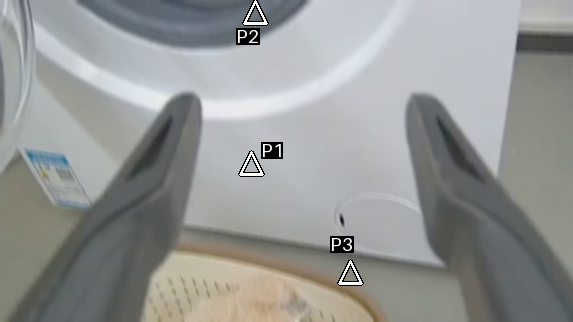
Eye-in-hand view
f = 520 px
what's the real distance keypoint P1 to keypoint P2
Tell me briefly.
About 18.8cm apart.

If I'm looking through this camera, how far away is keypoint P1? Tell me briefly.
59.6cm or so.

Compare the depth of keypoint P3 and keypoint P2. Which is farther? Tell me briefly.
Probably keypoint P3.

